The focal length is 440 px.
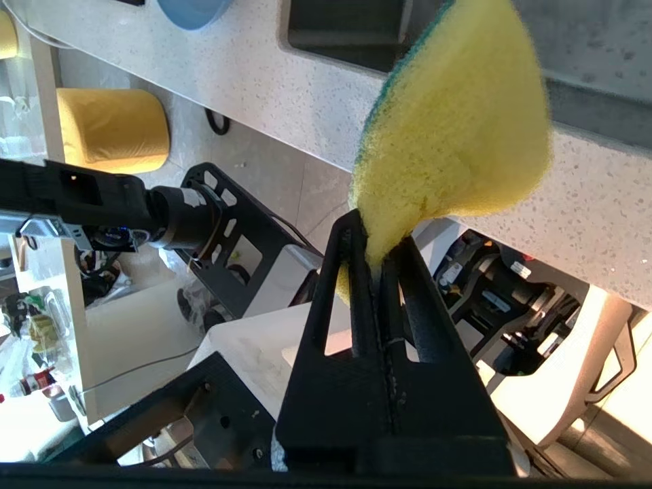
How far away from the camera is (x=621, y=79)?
1.477 ft

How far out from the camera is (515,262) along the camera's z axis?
1.018 m

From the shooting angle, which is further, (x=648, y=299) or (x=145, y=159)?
(x=145, y=159)

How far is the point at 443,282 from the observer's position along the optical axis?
45.33 inches

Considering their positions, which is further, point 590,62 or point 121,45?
point 121,45

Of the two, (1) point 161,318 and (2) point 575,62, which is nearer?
(2) point 575,62

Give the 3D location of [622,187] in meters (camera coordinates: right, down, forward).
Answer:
(0.203, -0.039, 0.296)

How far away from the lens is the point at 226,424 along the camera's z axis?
29.2cm

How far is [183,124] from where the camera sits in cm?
224.5

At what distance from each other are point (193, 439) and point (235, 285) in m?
0.329

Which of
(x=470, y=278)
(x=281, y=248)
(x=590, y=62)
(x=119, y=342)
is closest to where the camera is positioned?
(x=590, y=62)

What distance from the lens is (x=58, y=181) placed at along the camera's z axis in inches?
17.94

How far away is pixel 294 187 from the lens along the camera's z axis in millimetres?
1795

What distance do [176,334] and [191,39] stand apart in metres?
1.536

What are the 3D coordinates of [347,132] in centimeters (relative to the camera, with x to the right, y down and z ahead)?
(2.1, -11.4, 44.4)

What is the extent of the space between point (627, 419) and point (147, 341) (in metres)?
1.657

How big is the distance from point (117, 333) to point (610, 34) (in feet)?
5.993

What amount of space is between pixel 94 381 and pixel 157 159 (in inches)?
50.54

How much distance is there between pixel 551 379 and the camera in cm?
101.4

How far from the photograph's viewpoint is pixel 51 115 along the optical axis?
109.3 cm

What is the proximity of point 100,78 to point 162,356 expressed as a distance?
1.995 m

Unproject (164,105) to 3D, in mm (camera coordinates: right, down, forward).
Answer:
(-870, -742, 2338)

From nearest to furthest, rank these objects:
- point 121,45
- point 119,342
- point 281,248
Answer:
1. point 281,248
2. point 121,45
3. point 119,342
